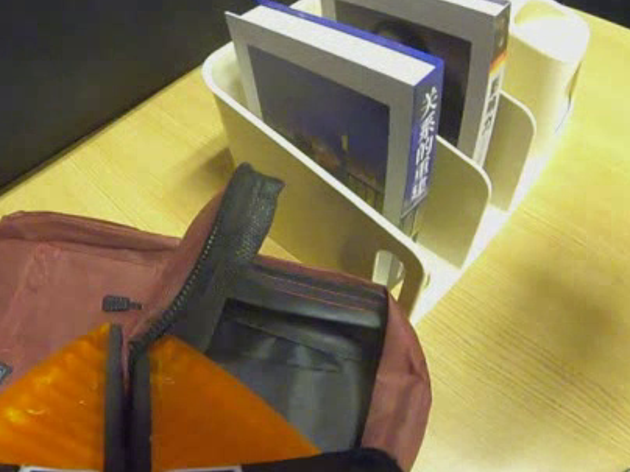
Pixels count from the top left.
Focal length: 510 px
> Can you tell me whether the schoolbag at x=49, y=296 or the surface at x=83, y=399 is closer to the camera?
A: the schoolbag at x=49, y=296
B: the surface at x=83, y=399
B: the surface at x=83, y=399
> Could you work out the distance between the surface at x=393, y=162 and the schoolbag at x=49, y=296?
A: 194mm
B: 282mm
B: 282mm
> How far apart are the bookshelf at x=348, y=218 and the surface at x=490, y=368 in real space, point to point?
A: 118mm
B: 206mm
B: 206mm
> camera to the bookshelf at x=348, y=218 distance pls
A: 203mm
B: 351mm
C: 607mm
B: 351mm
> The surface at x=169, y=391 or the surface at x=459, y=130: which one is nearer the camera?
A: the surface at x=459, y=130
B: the surface at x=169, y=391
B: the surface at x=169, y=391
> I need to know: is the surface at x=393, y=162 over 410mm from the camera?
A: No
B: Yes
A: No
> what's the gap in depth from the surface at x=206, y=407 to the surface at x=254, y=66
A: 236mm
B: 109mm
A: 236mm
